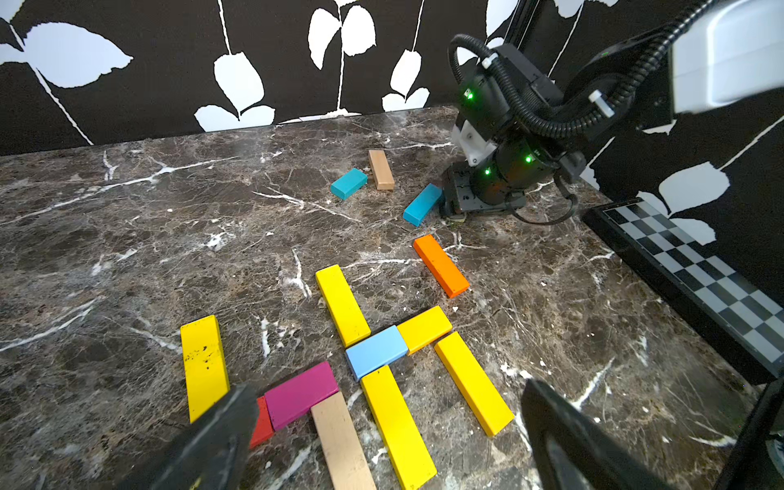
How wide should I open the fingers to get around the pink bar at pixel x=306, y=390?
Somewhere near 1.2 in.
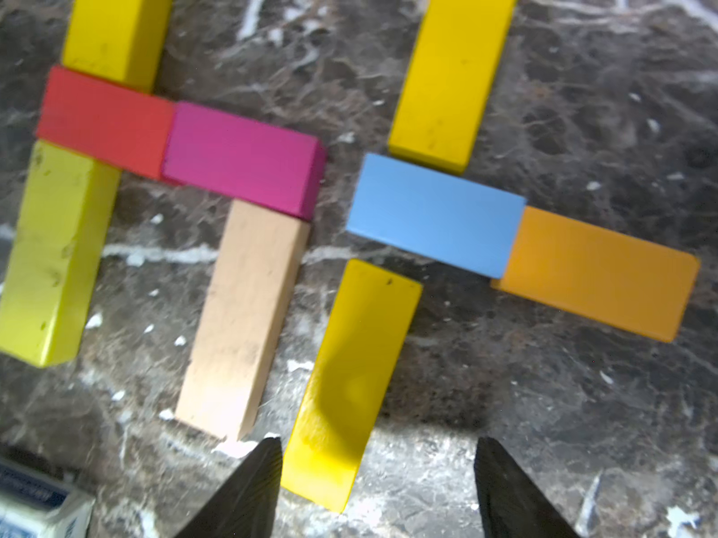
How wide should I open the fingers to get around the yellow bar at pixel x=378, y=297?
Somewhere near 1.1 in.
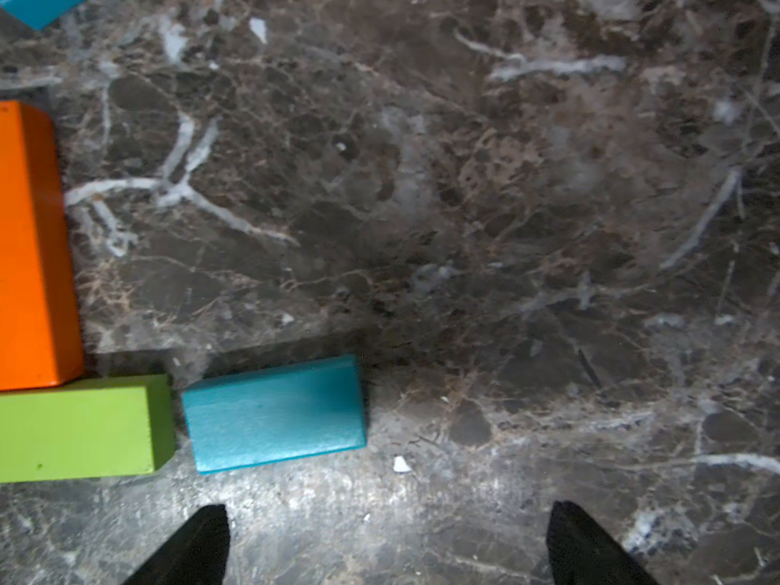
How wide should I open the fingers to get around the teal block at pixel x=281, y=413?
Somewhere near 1.2 in.
